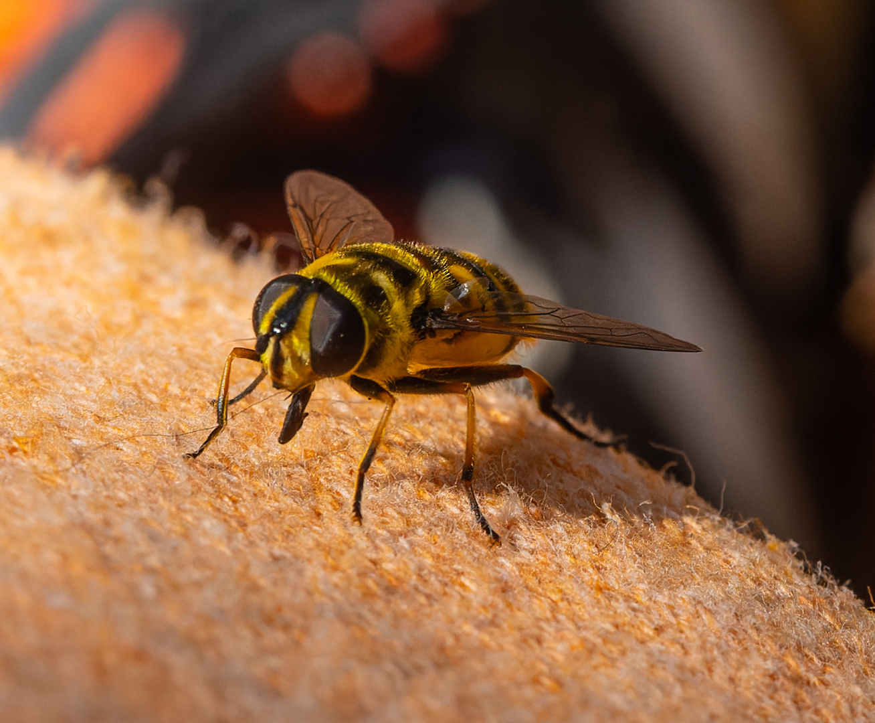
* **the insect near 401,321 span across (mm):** 10
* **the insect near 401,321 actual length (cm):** 1.5
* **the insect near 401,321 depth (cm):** 4.0
